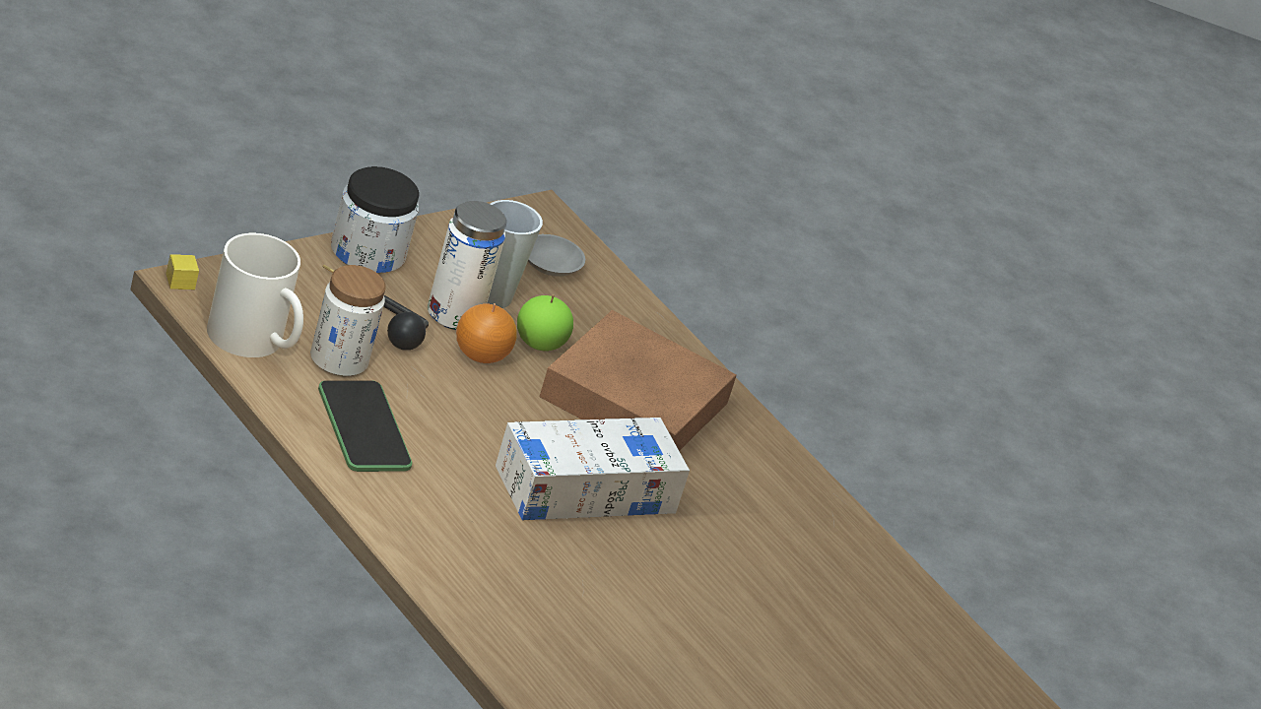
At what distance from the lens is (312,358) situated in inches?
159.34

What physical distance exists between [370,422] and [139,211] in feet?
5.027

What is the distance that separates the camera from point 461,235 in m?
4.097

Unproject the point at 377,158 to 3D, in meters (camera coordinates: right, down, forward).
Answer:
(-0.389, -0.303, 5.687)

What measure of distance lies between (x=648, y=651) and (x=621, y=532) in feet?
0.622

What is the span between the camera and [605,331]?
4163mm

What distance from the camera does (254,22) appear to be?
5.915 metres

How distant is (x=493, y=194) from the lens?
568.5 cm

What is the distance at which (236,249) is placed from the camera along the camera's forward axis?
4032 millimetres

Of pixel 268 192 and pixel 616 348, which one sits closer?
pixel 616 348

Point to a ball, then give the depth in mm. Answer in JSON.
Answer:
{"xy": [406, 331], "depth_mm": 4085}

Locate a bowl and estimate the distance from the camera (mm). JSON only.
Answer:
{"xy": [556, 256], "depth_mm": 4329}

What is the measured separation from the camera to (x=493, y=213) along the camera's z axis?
13.510ft

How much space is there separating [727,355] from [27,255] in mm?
1040

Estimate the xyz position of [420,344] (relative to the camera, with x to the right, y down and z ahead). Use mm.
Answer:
(-234, -11, 4103)

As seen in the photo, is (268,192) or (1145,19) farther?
(1145,19)

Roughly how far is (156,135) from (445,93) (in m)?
0.524

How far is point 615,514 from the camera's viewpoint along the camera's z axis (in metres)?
3.964
